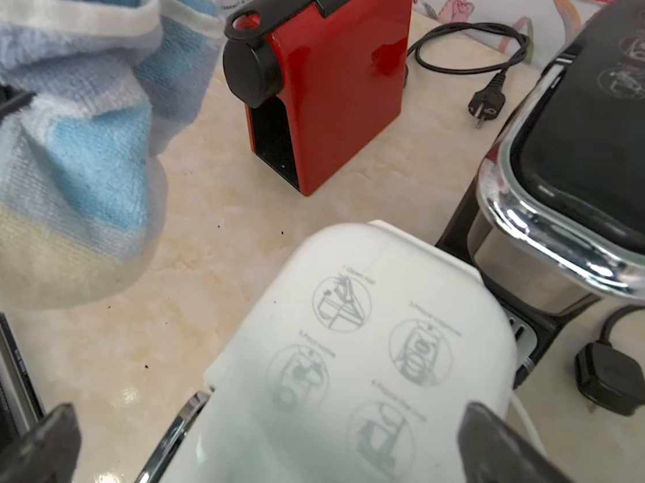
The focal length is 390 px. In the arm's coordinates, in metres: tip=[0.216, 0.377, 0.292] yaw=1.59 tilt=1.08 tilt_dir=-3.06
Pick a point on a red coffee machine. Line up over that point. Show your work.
Red coffee machine: at (317, 40)
Going straight down, the gripper lands at: (285, 451)
Gap right in the image: about 0.030 m
Gap up in the image: about 0.296 m
Image right, in the arm's axes = (cos(yaw), sin(yaw)) = (cos(1.59), sin(1.59)) = (-0.019, 1.000)
Image up, in the arm's axes = (-sin(yaw), cos(yaw)) = (-1.000, -0.019)
Move = gap right * image right + gap up * image up = 0.030 * (-0.019, 1.000) + 0.296 * (-1.000, -0.019) = (-0.297, 0.024) m
New position = tip + move = (0.216, 0.377) + (-0.297, 0.024) = (-0.081, 0.401) m
Length of the move = sqrt((-0.297)^2 + 0.024^2) = 0.298 m
Lined up already (within 0.02 m)? 0.298 >= 0.02, so no
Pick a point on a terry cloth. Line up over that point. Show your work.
Terry cloth: at (80, 150)
Going straight down, the gripper lands at: (285, 451)
Gap right in the image: about -0.049 m
Gap up in the image: about 0.061 m
Image right, in the arm's axes = (cos(yaw), sin(yaw)) = (cos(1.59), sin(1.59)) = (-0.019, 1.000)
Image up, in the arm's axes = (-sin(yaw), cos(yaw)) = (-1.000, -0.019)
Move = gap right * image right + gap up * image up = -0.049 * (-0.019, 1.000) + 0.061 * (-1.000, -0.019) = (-0.060, -0.050) m
New position = tip + move = (0.216, 0.377) + (-0.060, -0.050) = (0.156, 0.327) m
Length of the move = sqrt((-0.060)^2 + (-0.050)^2) = 0.078 m
Lined up already (within 0.02 m)? 0.078 >= 0.02, so no
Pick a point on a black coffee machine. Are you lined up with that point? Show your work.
Black coffee machine: at (628, 166)
Going straight down, the gripper lands at: (285, 451)
Gap right in the image: about 0.159 m
Gap up in the image: about 0.104 m
Image right, in the arm's axes = (cos(yaw), sin(yaw)) = (cos(1.59), sin(1.59)) = (-0.019, 1.000)
Image up, in the arm's axes = (-sin(yaw), cos(yaw)) = (-1.000, -0.019)
Move = gap right * image right + gap up * image up = 0.159 * (-0.019, 1.000) + 0.104 * (-1.000, -0.019) = (-0.107, 0.157) m
New position = tip + move = (0.216, 0.377) + (-0.107, 0.157) = (0.109, 0.534) m
Length of the move = sqrt((-0.107)^2 + 0.157^2) = 0.190 m
Lined up (within 0.02 m)? 0.190 >= 0.02, so no
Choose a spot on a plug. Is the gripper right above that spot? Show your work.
Plug: at (609, 373)
Going straight down, the gripper lands at: (285, 451)
Gap right in the image: about 0.243 m
Gap up in the image: about 0.067 m
Image right, in the arm's axes = (cos(yaw), sin(yaw)) = (cos(1.59), sin(1.59)) = (-0.019, 1.000)
Image up, in the arm's axes = (-sin(yaw), cos(yaw)) = (-1.000, -0.019)
Move = gap right * image right + gap up * image up = 0.243 * (-0.019, 1.000) + 0.067 * (-1.000, -0.019) = (-0.072, 0.242) m
New position = tip + move = (0.216, 0.377) + (-0.072, 0.242) = (0.144, 0.619) m
Length of the move = sqrt((-0.072)^2 + 0.242^2) = 0.252 m
Lined up (within 0.02 m)? 0.252 >= 0.02, so no
